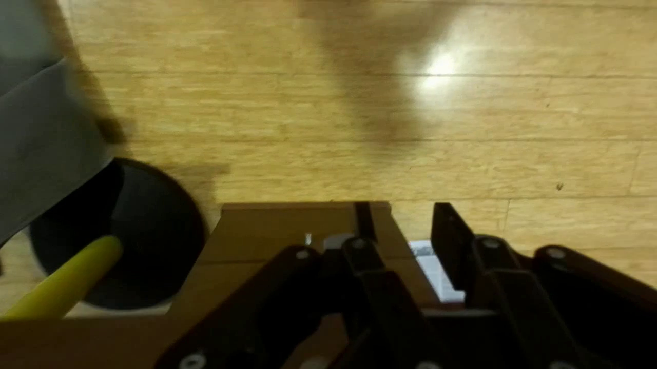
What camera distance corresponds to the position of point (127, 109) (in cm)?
76.0

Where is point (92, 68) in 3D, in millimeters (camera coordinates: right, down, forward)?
(-464, -228, 733)

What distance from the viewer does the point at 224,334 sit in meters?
0.087

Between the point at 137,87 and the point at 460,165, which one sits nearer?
the point at 137,87

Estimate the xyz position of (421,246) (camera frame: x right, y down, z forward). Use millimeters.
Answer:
(216, 145, 899)

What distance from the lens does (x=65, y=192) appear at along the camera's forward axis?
0.671 m

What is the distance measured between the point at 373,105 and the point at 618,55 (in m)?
0.534

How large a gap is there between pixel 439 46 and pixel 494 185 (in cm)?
34.1

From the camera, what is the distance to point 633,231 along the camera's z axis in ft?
3.086

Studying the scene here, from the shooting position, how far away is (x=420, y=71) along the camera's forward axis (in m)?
0.782

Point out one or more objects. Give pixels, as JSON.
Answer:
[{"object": "small knob", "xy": [308, 239]}]

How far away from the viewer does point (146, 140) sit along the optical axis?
781 millimetres

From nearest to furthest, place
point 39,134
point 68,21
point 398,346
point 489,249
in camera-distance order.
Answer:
1. point 398,346
2. point 489,249
3. point 39,134
4. point 68,21

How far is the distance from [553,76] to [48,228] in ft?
3.635

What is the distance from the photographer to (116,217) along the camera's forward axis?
2.524ft

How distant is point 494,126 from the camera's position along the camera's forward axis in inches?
32.71

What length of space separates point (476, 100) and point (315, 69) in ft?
1.145

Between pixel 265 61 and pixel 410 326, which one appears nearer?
pixel 410 326
